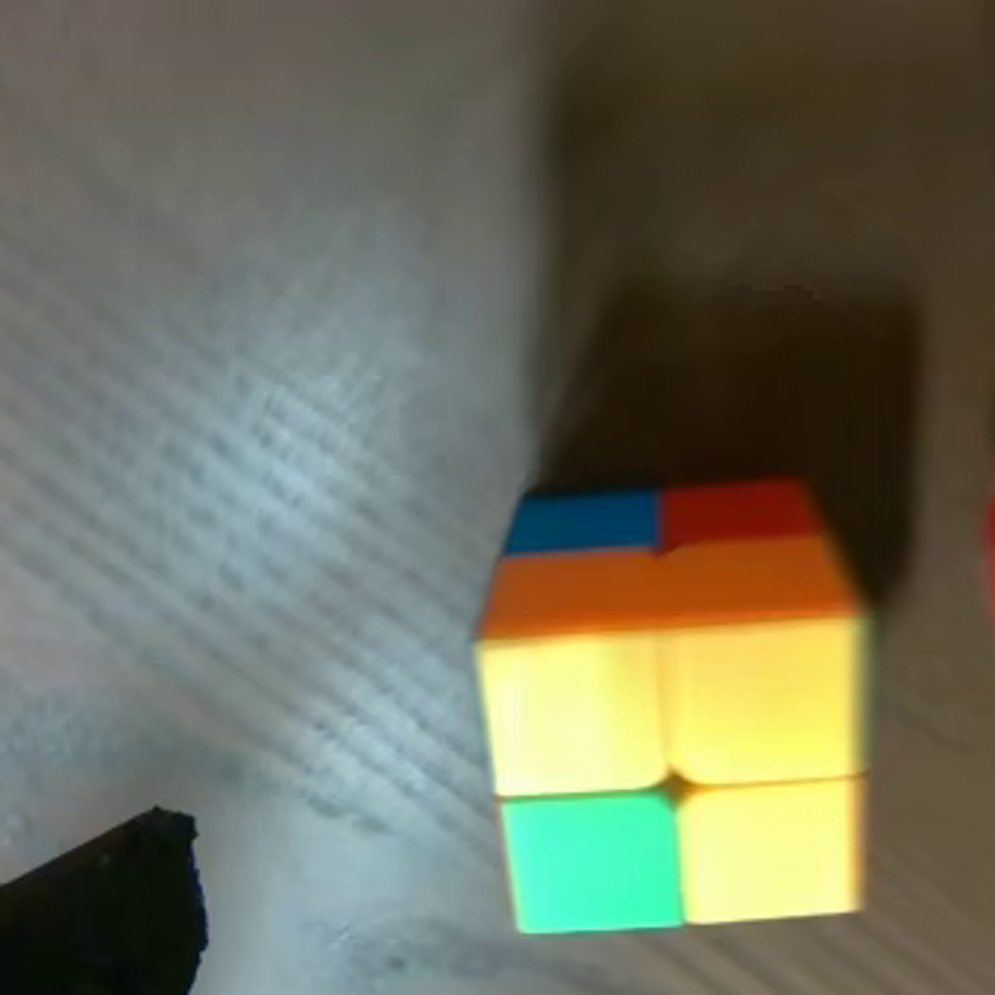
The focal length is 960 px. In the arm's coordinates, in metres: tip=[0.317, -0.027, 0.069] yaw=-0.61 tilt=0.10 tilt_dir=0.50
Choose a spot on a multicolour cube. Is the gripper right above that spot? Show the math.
Multicolour cube: pixel (676, 620)
Where the gripper would land: (622, 704)
Gap right in the image ≈ 0.007 m
Gap up in the image ≈ 0.012 m
Image right, in the arm's axes = (cos(yaw), sin(yaw)) = (cos(-0.61), sin(-0.61)) = (0.820, -0.573)
Image up, in the arm's axes = (-sin(yaw), cos(yaw)) = (0.573, 0.820)
Move = gap right * image right + gap up * image up = 0.007 * (0.820, -0.573) + 0.012 * (0.573, 0.820) = (0.013, 0.006) m
Target = tip + move = (0.317, -0.027) + (0.013, 0.006) = (0.330, -0.021) m
Distance to move = sqrt(0.013^2 + 0.006^2) = 0.014 m
Lined up (within 0.02 m)? 0.014 < 0.02, so yes
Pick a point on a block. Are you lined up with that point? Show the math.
Block: pixel (591, 846)
Where the gripper would land: (622, 704)
Gap right in the image ≈ -0.004 m
Gap up in the image ≈ -0.022 m
Image right, in the arm's axes = (cos(yaw), sin(yaw)) = (cos(-0.61), sin(-0.61)) = (0.820, -0.573)
Image up, in the arm's axes = (-sin(yaw), cos(yaw)) = (0.573, 0.820)
Move = gap right * image right + gap up * image up = -0.004 * (0.820, -0.573) + (-0.022) * (0.573, 0.820) = (-0.016, -0.016) m
Target = tip + move = (0.317, -0.027) + (-0.016, -0.016) = (0.301, -0.043) m
Distance to move = sqrt((-0.016)^2 + (-0.016)^2) = 0.023 m
Lined up (within 0.02 m)? 0.023 >= 0.02, so no
